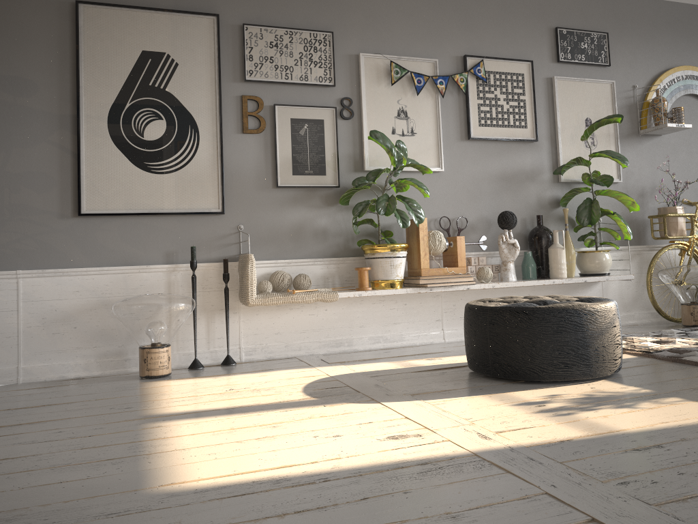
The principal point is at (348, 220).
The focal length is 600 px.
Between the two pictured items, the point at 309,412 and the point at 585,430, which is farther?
the point at 309,412

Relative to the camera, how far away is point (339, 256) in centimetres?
389

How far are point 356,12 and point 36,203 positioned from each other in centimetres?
233

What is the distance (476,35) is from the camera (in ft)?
14.3

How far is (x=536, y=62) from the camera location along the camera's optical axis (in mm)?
4534

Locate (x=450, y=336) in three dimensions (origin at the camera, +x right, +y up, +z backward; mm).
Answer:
(687, -787, -4096)

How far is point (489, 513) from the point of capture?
4.40ft

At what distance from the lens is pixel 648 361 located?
305 cm

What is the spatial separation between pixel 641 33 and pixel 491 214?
6.87 feet

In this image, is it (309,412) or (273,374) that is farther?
(273,374)

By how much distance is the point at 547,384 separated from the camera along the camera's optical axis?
2.63 metres

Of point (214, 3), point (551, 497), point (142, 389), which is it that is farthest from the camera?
point (214, 3)

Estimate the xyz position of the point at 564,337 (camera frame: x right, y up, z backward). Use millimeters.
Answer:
(931, -503, -2602)

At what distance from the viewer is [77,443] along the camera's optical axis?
2020 millimetres

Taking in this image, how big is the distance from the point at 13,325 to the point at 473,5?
363 cm

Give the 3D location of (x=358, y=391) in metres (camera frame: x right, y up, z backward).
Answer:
(0.04, -0.75, -2.64)

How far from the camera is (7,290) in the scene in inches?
128

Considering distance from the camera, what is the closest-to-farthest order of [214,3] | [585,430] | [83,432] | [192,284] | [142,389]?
[585,430], [83,432], [142,389], [192,284], [214,3]

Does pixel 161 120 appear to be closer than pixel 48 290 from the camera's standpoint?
No

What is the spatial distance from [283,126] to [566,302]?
6.62ft

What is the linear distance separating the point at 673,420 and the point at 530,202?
256cm

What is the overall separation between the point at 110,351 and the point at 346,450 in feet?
6.75

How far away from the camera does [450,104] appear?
4.25 metres
